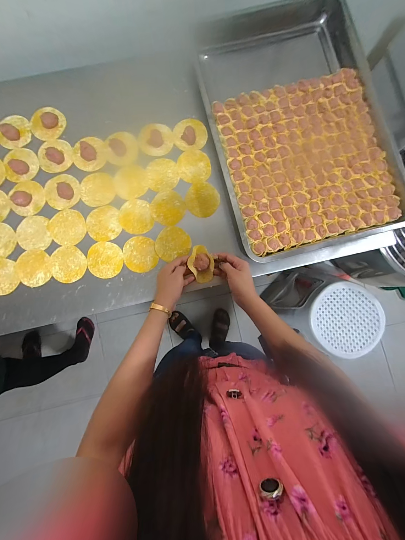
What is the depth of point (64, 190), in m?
0.509
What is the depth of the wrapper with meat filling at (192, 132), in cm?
53.3
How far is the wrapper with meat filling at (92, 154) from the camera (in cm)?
51.7
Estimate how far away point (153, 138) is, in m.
0.510
